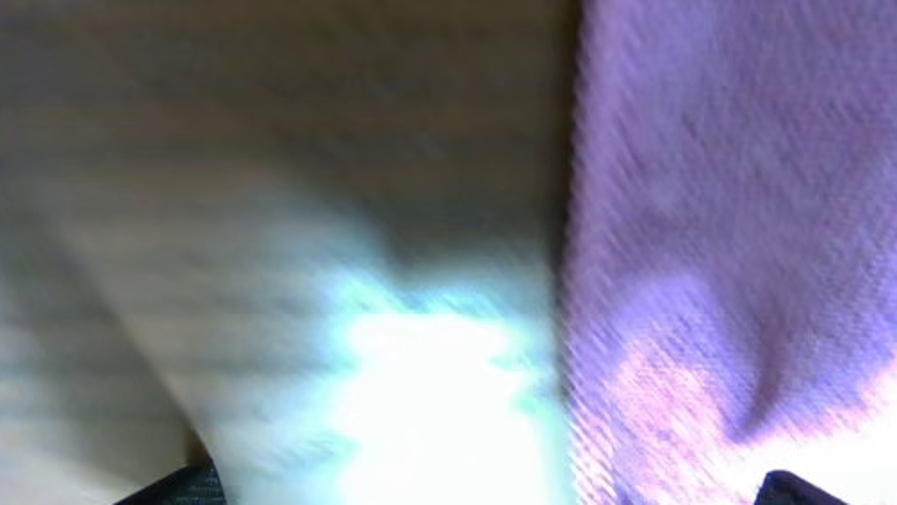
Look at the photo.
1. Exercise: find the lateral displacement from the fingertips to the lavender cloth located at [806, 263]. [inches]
Right by 2.0 in
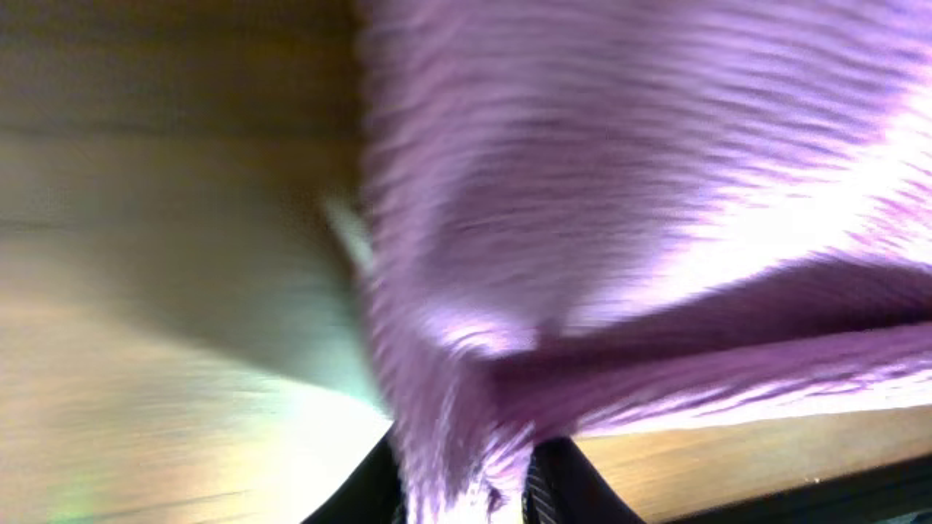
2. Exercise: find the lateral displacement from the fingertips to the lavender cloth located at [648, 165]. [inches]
Right by 1.0 in
